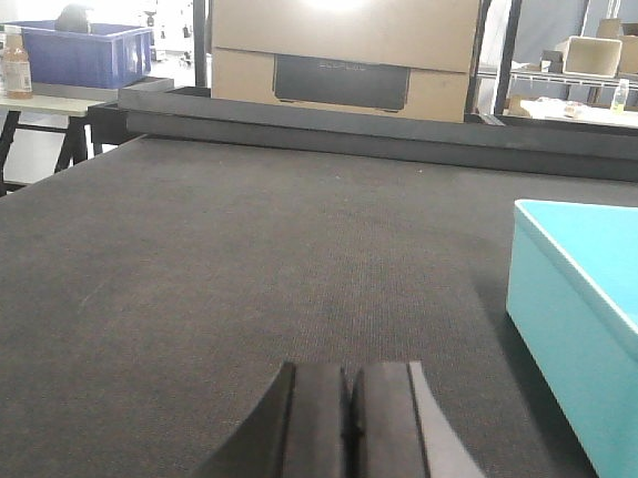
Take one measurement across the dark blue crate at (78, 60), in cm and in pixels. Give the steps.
Real span ≈ 14.4 cm
Opposite edges: (77, 86), (80, 33)
Span in pixels = sqrt((80 - 77)^2 + (86 - 33)^2) = 53 px
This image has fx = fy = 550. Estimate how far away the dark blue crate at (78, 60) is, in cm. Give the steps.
Distance = focal length * real span / span in pixels = 550 * 14.4 / 53 = 149.4 cm
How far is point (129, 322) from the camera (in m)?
0.42
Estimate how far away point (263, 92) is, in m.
1.01
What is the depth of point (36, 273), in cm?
48.8
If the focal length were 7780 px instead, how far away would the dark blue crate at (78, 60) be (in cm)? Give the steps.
Distance = focal length * real span / span in pixels = 7780 * 14.4 / 53 = 2113.8 cm
